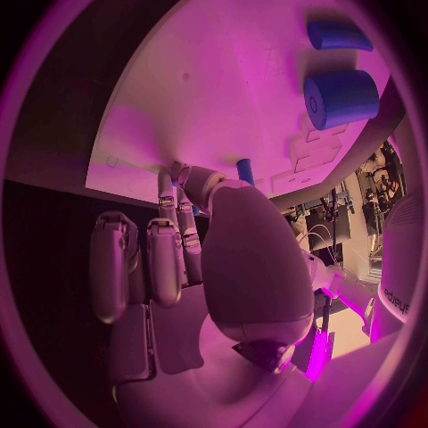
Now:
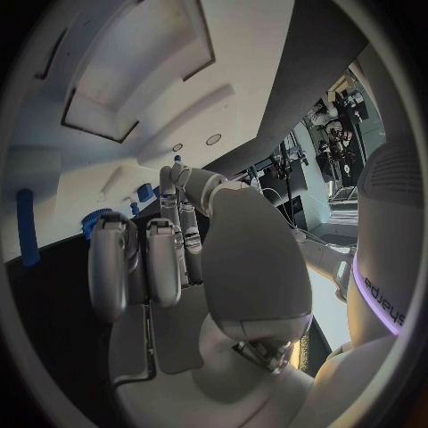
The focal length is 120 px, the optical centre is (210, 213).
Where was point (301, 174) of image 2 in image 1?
[347, 221]
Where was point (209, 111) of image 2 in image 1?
[314, 168]
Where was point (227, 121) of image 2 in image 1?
[316, 173]
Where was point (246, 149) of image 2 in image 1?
[311, 188]
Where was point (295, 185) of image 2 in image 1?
[339, 231]
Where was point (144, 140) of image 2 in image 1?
[284, 171]
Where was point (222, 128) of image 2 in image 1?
[312, 176]
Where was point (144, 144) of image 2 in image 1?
[282, 173]
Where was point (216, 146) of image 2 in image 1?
[302, 184]
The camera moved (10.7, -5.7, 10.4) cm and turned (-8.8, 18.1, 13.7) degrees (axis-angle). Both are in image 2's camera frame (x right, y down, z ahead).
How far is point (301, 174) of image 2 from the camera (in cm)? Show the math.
Match in image 1: (347, 221)
Lens distortion: too large to triangulate
Estimated depth: about 114.3 cm
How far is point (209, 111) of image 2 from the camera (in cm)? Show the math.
Match in image 1: (314, 168)
Lens distortion: too large to triangulate
Estimated depth: about 9.1 cm
